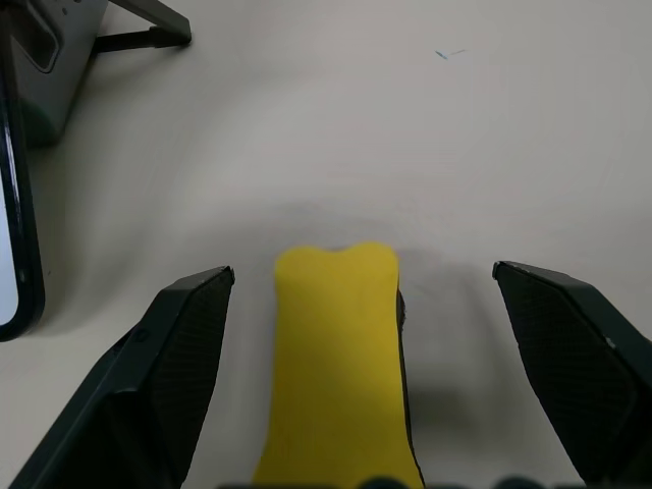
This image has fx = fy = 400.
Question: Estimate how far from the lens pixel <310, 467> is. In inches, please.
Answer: 3.3 in

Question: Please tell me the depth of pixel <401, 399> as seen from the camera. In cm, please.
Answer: 8.9 cm

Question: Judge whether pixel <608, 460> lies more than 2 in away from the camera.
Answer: Yes

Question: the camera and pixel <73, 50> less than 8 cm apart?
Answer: No

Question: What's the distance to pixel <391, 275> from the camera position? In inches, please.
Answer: 4.0 in

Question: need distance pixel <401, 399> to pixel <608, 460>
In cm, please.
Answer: 3.8 cm

